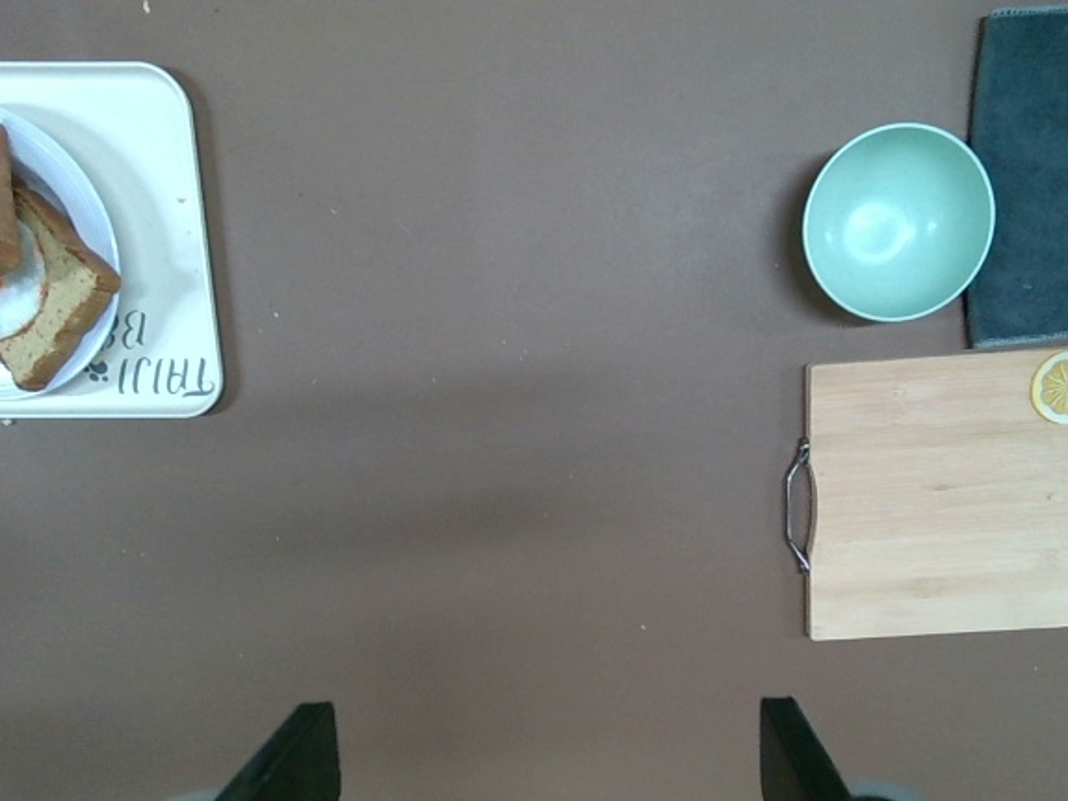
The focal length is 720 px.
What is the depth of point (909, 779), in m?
0.65
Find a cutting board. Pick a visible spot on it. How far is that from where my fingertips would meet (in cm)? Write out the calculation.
Where the fingertips would meet: pixel (551, 710), depth ≈ 16.4 cm
Cutting board: pixel (959, 502), depth ≈ 58.1 cm
Forward = object depth - fingertip depth = 58.1 - 16.4 = 41.7 cm
Right of the fingertips ≈ 30.4 cm
Down from the fingertips ≈ -1.6 cm
Distance = √(forward² + right² + down²) = √(41.7² + 30.4² + (-1.6)²) = 51.6 cm
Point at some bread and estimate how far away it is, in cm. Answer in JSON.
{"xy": [80, 287], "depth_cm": 52.0}
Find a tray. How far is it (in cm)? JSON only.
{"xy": [121, 116], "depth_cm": 54.2}
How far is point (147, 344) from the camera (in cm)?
57.8
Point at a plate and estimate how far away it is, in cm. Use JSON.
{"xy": [43, 162], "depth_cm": 54.3}
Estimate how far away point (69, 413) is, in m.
0.59
